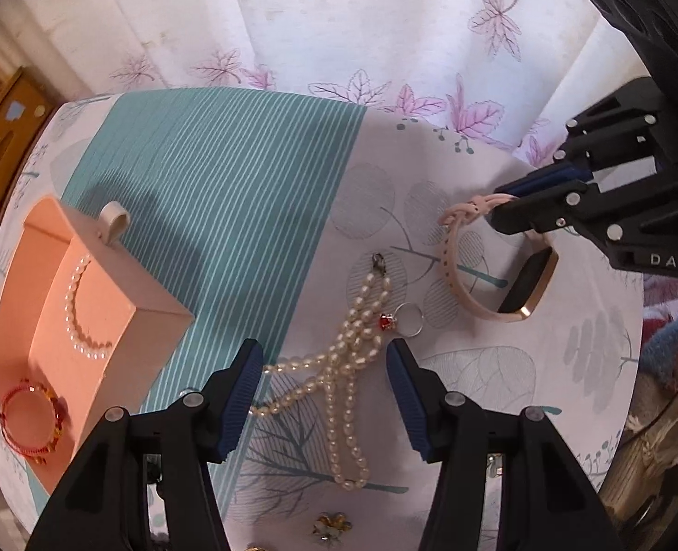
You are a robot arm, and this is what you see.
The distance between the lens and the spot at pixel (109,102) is 8 inches.
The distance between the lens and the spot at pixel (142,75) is 12 inches.
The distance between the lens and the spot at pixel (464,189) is 6 inches.
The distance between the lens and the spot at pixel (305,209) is 6 inches.
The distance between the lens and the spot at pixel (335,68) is 11 inches.
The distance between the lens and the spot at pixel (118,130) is 7 inches.
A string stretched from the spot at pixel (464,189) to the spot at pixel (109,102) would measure 14 inches.
